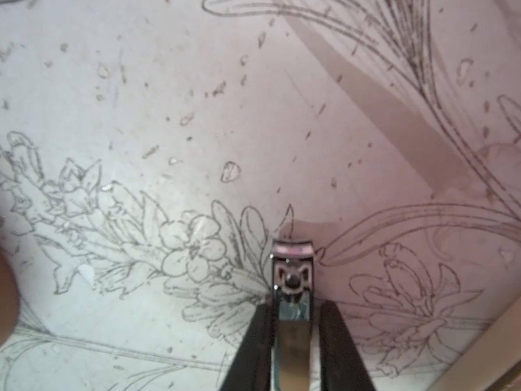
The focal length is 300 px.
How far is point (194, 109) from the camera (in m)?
0.083
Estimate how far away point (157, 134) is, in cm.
8.5
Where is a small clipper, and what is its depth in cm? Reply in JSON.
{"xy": [290, 254], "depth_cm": 8.7}
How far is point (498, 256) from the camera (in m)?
0.090
